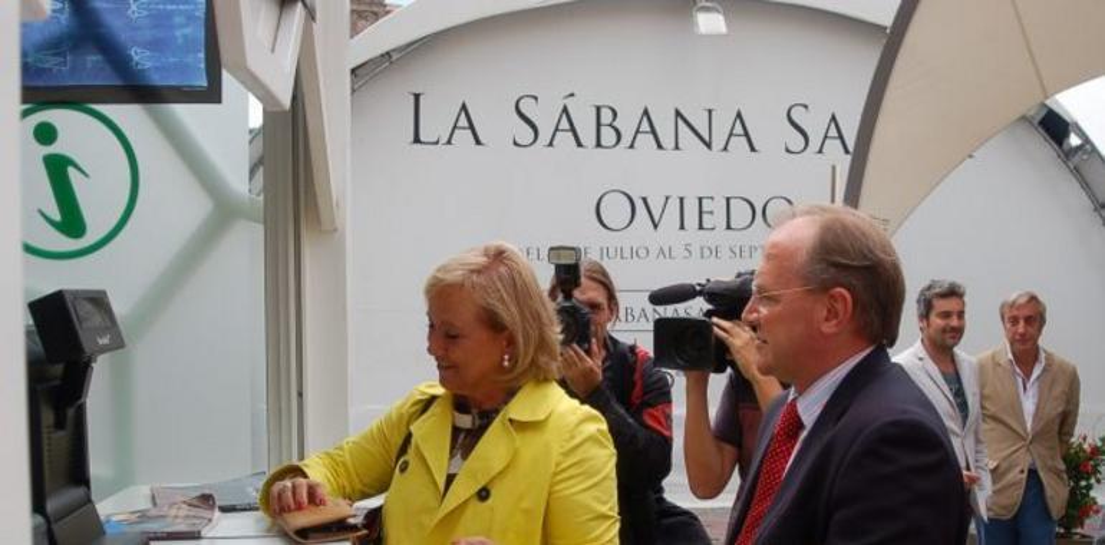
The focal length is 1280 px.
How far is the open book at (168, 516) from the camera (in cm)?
266.6
